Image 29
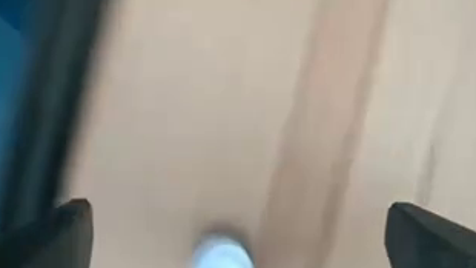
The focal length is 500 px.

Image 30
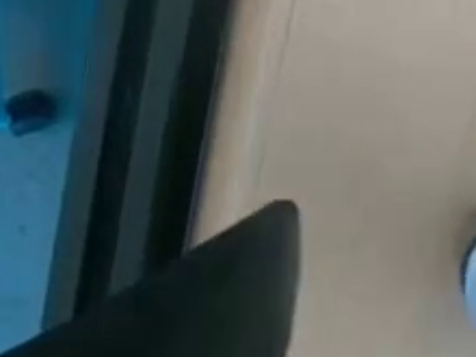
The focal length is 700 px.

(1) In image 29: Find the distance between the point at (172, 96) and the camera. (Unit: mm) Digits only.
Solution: 174
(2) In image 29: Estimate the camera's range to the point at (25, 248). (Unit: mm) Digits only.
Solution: 74
